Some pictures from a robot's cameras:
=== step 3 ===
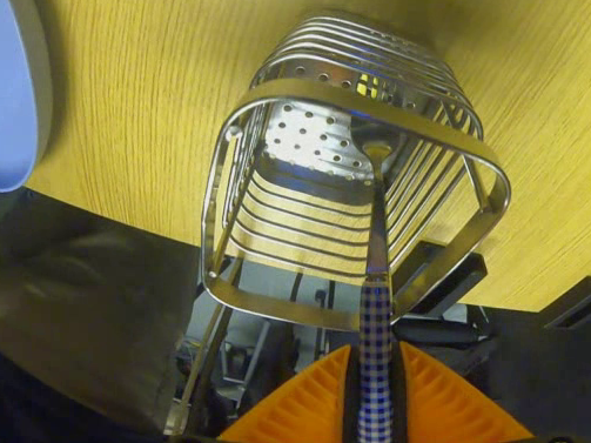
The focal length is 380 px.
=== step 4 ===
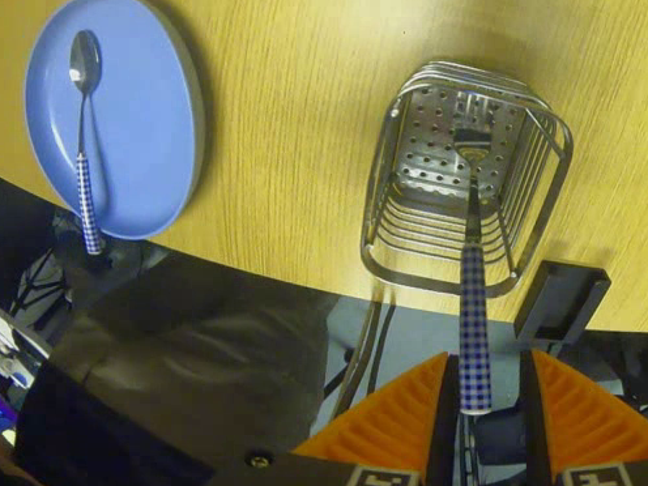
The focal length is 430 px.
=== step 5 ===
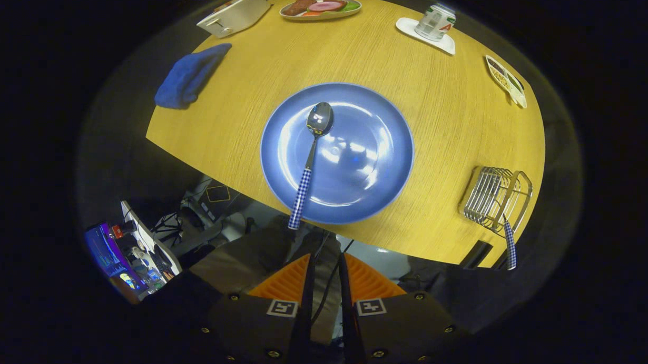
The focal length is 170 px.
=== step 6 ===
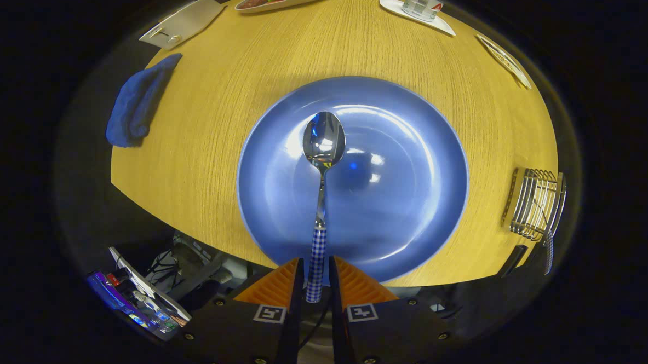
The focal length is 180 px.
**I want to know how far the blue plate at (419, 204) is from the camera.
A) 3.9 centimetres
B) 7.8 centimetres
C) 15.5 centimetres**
C

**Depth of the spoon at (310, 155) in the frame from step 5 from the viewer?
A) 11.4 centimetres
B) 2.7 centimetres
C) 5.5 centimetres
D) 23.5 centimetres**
D

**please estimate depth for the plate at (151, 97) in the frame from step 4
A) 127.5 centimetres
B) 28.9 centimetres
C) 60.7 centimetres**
B

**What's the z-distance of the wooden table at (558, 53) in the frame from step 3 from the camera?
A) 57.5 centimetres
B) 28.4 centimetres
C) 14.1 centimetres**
C

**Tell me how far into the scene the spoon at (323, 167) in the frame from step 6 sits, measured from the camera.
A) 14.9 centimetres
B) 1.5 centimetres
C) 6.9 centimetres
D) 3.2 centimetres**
A

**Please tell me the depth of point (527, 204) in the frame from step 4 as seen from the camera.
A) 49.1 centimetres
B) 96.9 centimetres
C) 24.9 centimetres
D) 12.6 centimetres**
C

